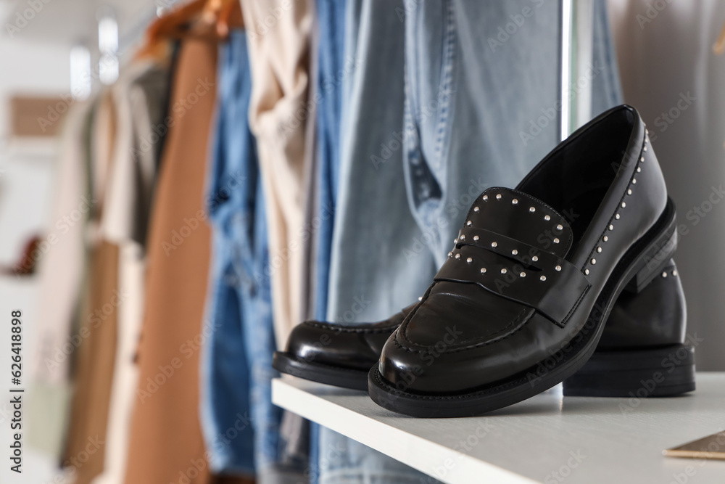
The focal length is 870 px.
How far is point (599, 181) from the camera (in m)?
0.641
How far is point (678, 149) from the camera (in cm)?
79.3
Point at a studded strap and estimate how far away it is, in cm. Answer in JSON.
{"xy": [518, 253], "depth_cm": 53.2}
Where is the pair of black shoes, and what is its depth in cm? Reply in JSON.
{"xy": [534, 294], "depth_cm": 52.4}
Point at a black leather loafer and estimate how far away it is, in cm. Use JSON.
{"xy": [603, 373], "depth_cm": 59.6}
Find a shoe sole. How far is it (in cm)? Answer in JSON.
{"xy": [559, 358], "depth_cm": 52.8}
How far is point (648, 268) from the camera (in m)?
0.606
